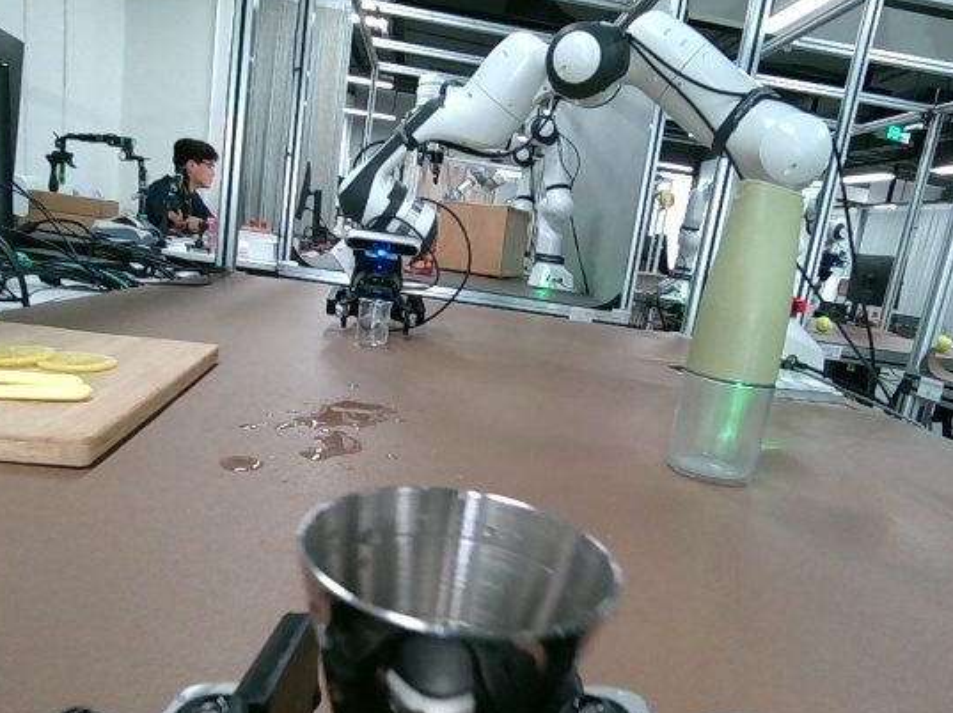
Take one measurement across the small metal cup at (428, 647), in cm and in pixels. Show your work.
Physical size ≈ 4.0 cm
Edge pixels: (322, 647), (577, 647)
Apparent size = 577 − 322 = 255 px
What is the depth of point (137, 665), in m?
0.24
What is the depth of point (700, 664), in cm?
29.1
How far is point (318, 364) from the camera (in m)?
0.78
